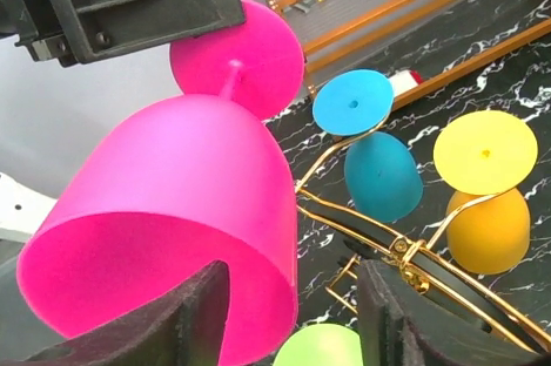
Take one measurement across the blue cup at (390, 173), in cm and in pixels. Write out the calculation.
Physical size ~ 7.6 cm
Opposite edges: (349, 190), (415, 164)
Apparent size = sqrt((415 - 349)**2 + (190 - 164)**2) = 71 px
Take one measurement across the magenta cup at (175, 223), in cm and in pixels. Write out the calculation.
Physical size ~ 7.3 cm
Opposite edges: (59, 199), (295, 248)
Apparent size = sqrt((295 - 59)**2 + (248 - 199)**2) = 241 px
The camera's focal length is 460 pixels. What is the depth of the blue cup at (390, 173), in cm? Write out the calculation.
Depth = focal length * physical size / apparent size = 460 * 7.6 / 71 = 49.2 cm
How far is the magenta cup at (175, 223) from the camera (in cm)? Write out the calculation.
Depth = focal length * physical size / apparent size = 460 * 7.3 / 241 = 13.9 cm
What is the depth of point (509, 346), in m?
0.077
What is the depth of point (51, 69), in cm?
67.2
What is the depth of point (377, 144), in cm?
47.8
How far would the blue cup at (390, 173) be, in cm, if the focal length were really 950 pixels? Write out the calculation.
Depth = focal length * physical size / apparent size = 950 * 7.6 / 71 = 101.7 cm
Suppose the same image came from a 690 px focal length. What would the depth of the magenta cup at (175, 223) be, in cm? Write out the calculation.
Depth = focal length * physical size / apparent size = 690 * 7.3 / 241 = 20.9 cm
